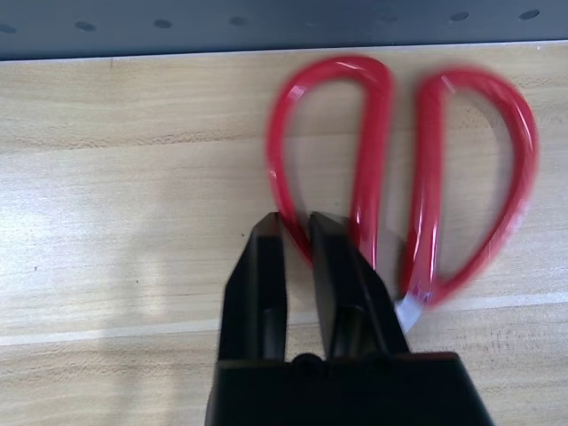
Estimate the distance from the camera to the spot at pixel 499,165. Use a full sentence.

The photo places the spot at pixel 499,165 at a depth of 14.6 cm.

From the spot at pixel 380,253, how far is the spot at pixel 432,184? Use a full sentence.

As the crow flies, the spot at pixel 380,253 to the spot at pixel 432,184 is 3.5 cm.

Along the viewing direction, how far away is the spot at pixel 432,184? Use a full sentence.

The spot at pixel 432,184 is at a depth of 14.2 cm.

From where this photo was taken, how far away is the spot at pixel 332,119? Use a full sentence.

The estimated depth of the spot at pixel 332,119 from the camera is 14.6 cm.

